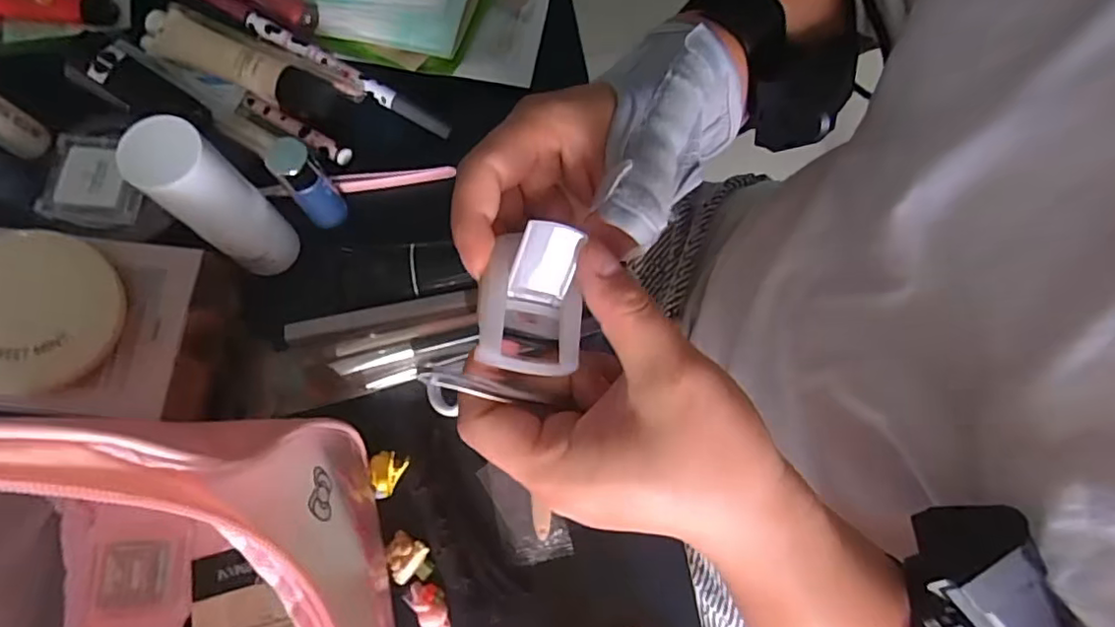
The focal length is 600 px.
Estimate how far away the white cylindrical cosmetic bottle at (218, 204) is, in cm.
27.1
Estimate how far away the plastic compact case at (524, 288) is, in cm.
21.4
